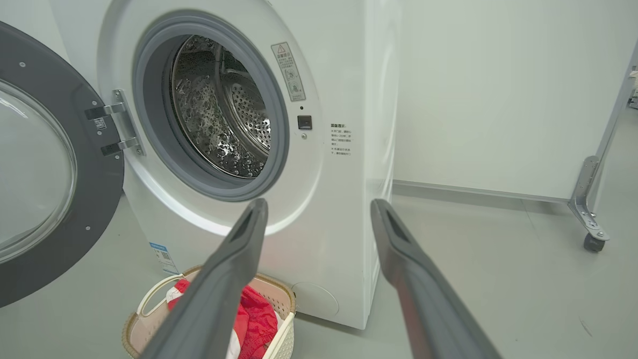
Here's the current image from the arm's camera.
farther from viewpoint the point at [201, 237] vs the basket near [282, 346] = the point at [201, 237]
distance camera to the point at [123, 105] = 49.7 cm
nearest to cam (the point at [393, 307]|the point at [349, 40]) = the point at [349, 40]
the point at [22, 160] observed depth = 35.9 cm
depth of the point at [310, 138] = 40.5 cm
